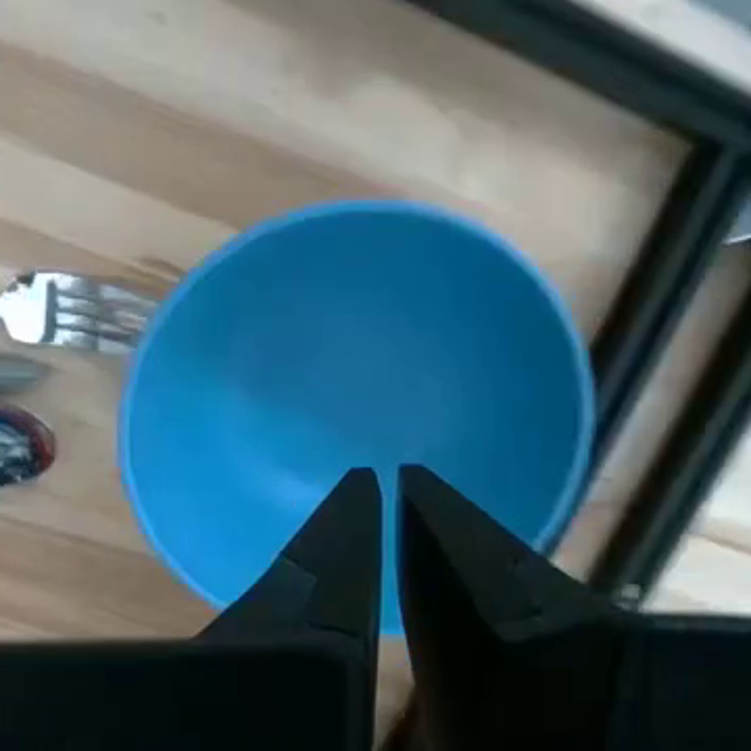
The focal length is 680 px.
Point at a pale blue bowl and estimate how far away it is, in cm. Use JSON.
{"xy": [361, 343], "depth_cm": 27.0}
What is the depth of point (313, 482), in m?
0.282
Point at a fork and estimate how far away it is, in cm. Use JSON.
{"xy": [61, 309], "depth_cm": 25.8}
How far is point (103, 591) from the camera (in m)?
0.299
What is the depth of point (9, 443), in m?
0.263
